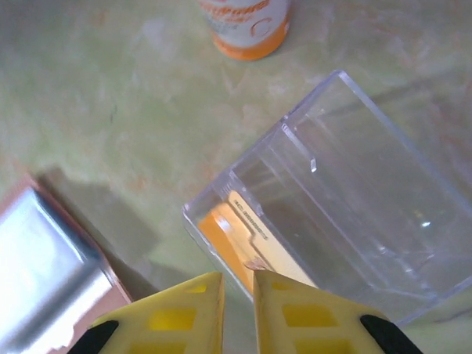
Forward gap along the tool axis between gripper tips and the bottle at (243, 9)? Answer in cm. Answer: about 8.7 centimetres
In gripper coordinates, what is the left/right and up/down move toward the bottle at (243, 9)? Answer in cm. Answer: right by 0.3 centimetres, up by 7.9 centimetres
